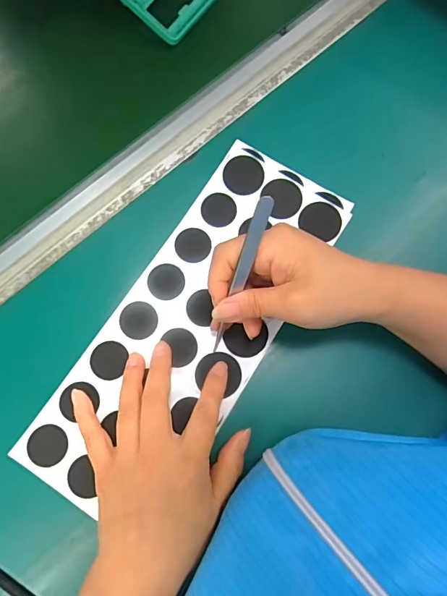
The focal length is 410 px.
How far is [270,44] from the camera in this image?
0.385m

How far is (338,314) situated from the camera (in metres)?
0.257

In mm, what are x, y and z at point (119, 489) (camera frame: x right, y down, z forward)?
(-67, 123, 261)

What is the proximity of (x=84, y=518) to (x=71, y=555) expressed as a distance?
0.024 meters

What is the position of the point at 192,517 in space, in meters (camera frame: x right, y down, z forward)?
(-0.019, 0.136, 0.250)

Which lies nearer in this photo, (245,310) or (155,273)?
(245,310)

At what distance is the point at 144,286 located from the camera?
0.325 meters

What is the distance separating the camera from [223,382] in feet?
0.982

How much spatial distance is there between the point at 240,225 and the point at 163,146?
0.102m

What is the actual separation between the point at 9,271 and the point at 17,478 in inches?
6.29

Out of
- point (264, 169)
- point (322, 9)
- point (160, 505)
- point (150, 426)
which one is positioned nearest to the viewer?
point (160, 505)

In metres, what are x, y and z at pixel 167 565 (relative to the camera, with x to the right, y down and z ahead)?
(-0.034, 0.162, 0.245)

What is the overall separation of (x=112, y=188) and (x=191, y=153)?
2.96 inches

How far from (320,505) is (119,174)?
293 millimetres

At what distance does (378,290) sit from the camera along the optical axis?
0.850ft

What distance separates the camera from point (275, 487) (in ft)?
0.805

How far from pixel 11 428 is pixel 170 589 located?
159 millimetres

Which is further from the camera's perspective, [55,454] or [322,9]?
[322,9]

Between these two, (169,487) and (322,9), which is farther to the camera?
(322,9)

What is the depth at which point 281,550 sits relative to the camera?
22.5cm

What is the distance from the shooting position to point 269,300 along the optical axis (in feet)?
0.850

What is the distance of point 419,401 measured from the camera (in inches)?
12.42

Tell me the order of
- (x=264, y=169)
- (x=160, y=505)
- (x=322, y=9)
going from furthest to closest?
(x=322, y=9), (x=264, y=169), (x=160, y=505)
